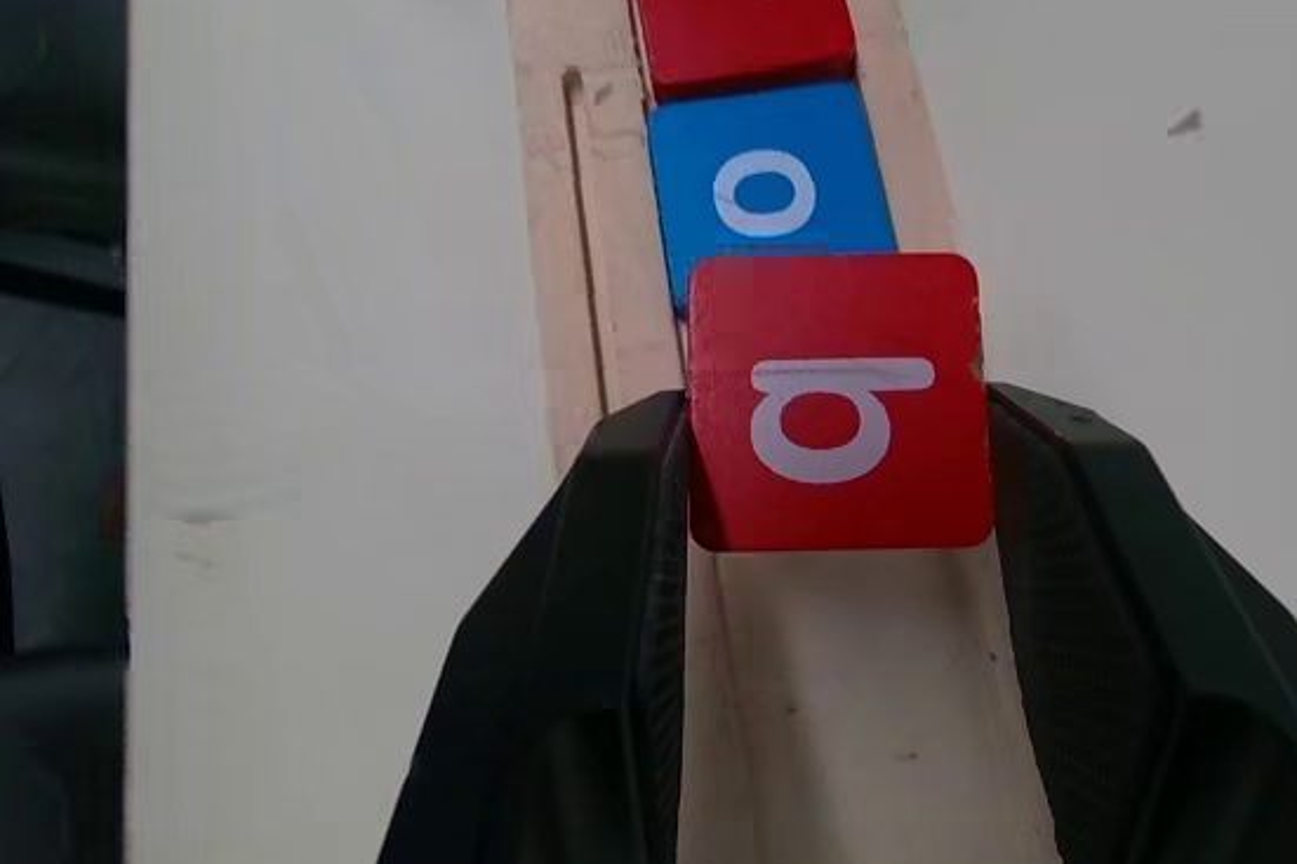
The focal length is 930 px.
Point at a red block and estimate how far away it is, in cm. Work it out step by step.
Pixel: (839, 403)
Edge pixels: (693, 405), (985, 400)
Size in pixels = √((985 − 693)² + (405 − 400)²) = 292 px
Actual size ≈ 3.0 cm
Distance = focal length × actual size ÷ size in pixels = 930 × 3.0 ÷ 292 = 9.6 cm
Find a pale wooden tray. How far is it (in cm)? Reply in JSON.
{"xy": [860, 766], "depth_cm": 10.8}
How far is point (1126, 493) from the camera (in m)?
0.07
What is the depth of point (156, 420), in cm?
13.9
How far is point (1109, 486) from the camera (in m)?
0.07
